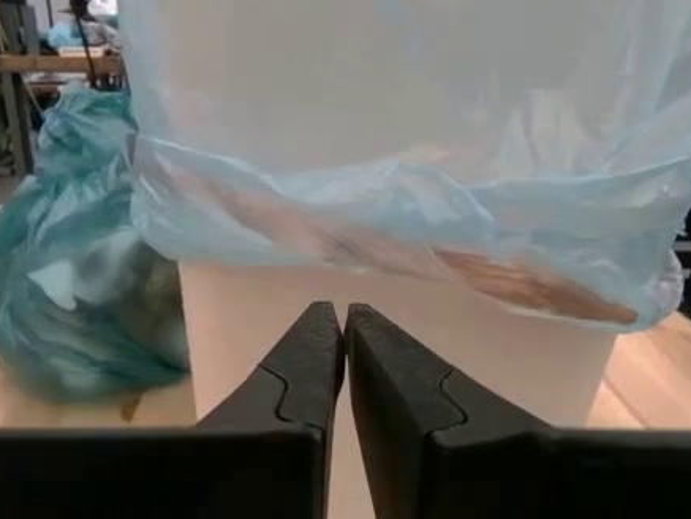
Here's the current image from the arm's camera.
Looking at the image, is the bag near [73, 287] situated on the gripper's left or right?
Left

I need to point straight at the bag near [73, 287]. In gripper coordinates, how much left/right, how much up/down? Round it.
15 centimeters left, 8 centimeters down

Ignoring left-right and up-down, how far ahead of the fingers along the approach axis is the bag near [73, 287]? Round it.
19 centimeters

